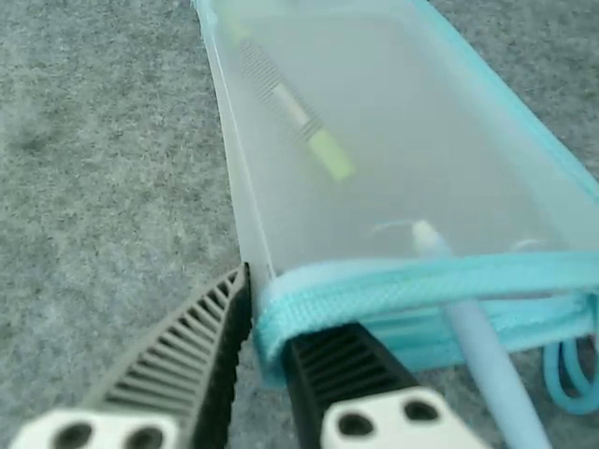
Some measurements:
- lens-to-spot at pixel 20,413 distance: 15.3cm.
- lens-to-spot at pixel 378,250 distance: 15.1cm.
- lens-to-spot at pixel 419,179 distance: 16.4cm.
